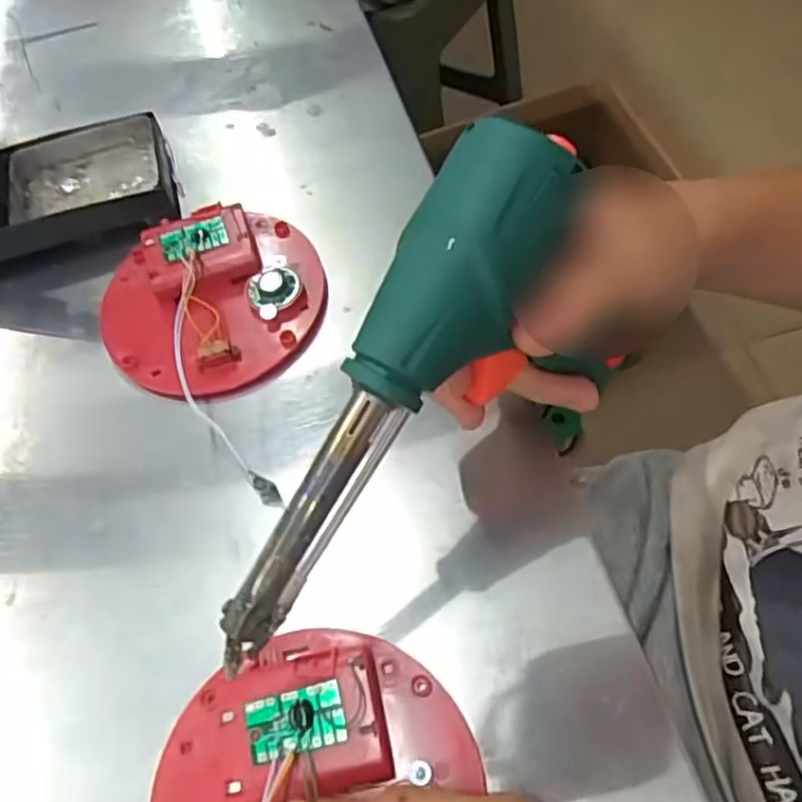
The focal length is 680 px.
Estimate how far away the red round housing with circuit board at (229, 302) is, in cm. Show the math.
Opposite edges: (100, 305), (327, 305)
Physical span ≈ 12.2 cm
Apparent span = 327 − 100 = 227 px
Distance from the camera = focal length × physical span ÷ apparent span = 680 × 12.2 ÷ 227 = 36.5 cm
